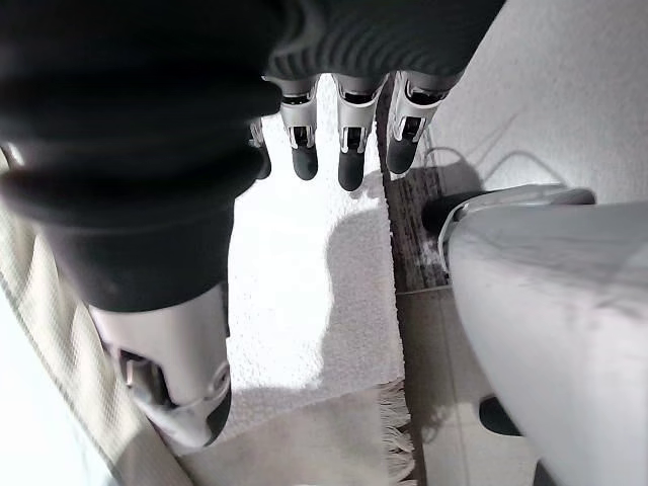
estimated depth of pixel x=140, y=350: 0.090 m.
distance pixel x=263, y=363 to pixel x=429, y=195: 0.408 m.
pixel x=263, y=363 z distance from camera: 0.398 m.
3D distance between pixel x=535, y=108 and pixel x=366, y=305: 0.446 m.
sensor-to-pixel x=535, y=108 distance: 0.532 m.
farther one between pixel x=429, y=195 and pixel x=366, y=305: Pixel x=429, y=195.
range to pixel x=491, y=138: 0.551 m.
